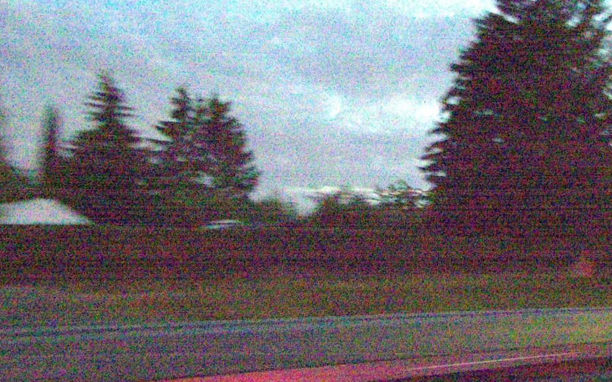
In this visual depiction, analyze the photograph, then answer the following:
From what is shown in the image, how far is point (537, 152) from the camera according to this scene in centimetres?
3093

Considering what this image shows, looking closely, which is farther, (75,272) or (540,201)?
(540,201)

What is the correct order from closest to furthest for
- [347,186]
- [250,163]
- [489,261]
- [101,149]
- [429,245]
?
[429,245] < [489,261] < [347,186] < [101,149] < [250,163]

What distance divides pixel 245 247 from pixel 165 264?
10.3 feet

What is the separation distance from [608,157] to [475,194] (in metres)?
6.57

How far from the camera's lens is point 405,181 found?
224ft

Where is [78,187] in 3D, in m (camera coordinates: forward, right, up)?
(32.84, -12.08, 0.14)

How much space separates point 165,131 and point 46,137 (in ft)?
75.6

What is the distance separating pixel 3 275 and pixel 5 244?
3.03 feet

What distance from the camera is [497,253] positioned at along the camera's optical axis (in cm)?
2977

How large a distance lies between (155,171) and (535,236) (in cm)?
2077

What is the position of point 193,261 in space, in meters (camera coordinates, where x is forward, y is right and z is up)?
(22.06, -4.07, -2.48)

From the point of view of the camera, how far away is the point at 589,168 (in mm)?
30298

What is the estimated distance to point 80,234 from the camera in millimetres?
20298

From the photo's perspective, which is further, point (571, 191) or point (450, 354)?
point (571, 191)

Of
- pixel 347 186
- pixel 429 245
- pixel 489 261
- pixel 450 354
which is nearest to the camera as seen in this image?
pixel 450 354

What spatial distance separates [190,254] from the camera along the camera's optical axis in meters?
22.0

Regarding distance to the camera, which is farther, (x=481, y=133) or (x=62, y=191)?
(x=481, y=133)

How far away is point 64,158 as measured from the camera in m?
30.6

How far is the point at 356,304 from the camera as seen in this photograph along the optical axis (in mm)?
18339

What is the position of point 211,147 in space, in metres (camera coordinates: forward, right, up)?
(54.58, -8.27, 3.60)

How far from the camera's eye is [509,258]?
30.6 m

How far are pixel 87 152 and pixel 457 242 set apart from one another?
780 inches
